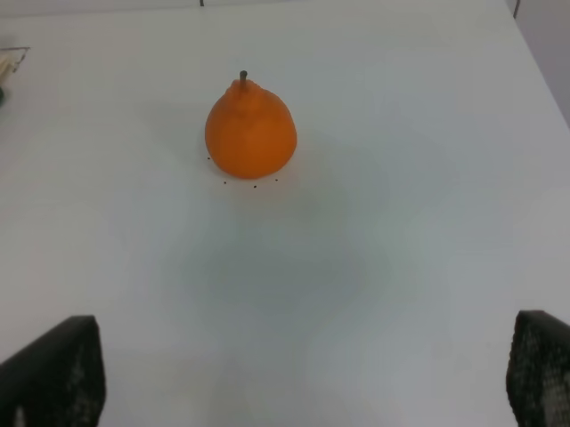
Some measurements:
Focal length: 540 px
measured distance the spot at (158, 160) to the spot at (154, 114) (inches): 2.8
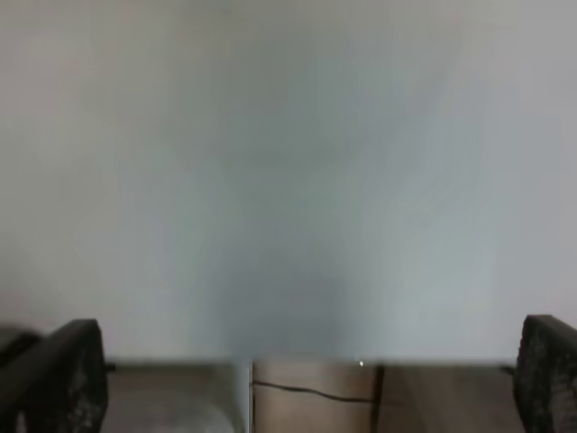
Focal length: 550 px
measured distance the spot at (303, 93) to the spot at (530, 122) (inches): 5.1
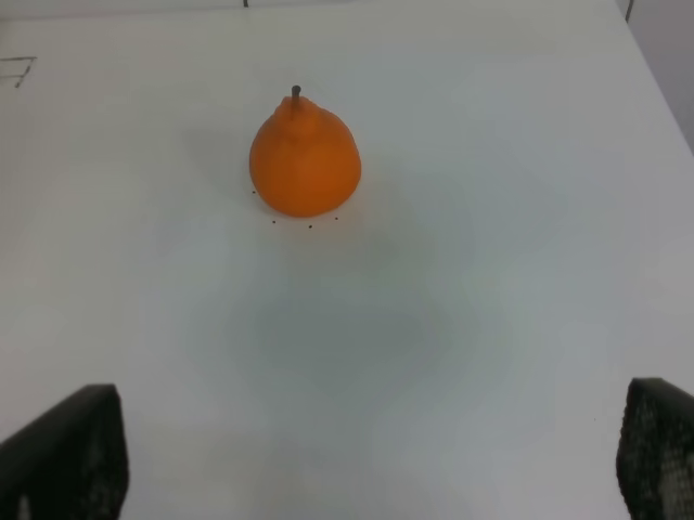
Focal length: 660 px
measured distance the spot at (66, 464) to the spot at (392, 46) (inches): 23.8
